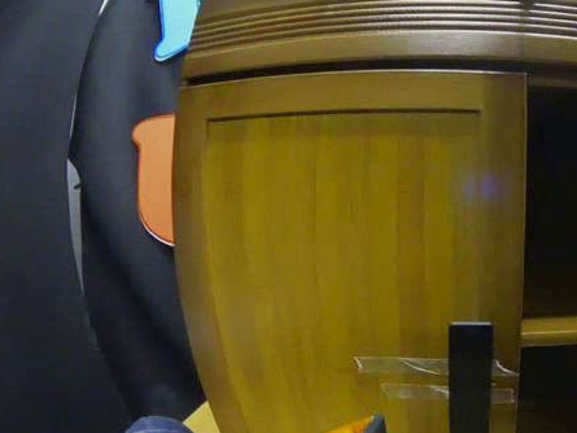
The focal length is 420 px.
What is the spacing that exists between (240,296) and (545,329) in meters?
0.246

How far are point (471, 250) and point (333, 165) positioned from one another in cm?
12.2

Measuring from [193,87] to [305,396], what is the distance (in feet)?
1.000

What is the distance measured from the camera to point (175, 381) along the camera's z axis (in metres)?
0.940

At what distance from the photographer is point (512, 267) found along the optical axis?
0.850ft

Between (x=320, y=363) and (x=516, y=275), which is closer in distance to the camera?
(x=516, y=275)

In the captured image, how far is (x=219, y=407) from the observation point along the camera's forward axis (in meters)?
0.372

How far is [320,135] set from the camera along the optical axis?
302 millimetres

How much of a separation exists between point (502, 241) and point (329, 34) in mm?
222

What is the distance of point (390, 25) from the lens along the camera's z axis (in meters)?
0.276

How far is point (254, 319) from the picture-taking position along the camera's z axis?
1.121 ft

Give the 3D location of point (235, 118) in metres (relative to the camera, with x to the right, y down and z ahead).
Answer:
(-0.048, -0.085, 0.325)

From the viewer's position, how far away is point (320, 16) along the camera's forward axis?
0.296 m

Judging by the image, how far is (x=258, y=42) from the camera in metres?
0.317

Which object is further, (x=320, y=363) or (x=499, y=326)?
(x=320, y=363)

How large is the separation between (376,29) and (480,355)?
11.37 inches

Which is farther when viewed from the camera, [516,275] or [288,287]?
[288,287]

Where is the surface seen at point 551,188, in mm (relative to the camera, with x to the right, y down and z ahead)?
(365, -50, 496)

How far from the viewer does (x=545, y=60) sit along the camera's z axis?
0.770 feet

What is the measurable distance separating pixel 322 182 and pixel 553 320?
0.218m

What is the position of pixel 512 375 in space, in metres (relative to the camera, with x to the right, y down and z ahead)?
(0.164, 0.145, 0.267)
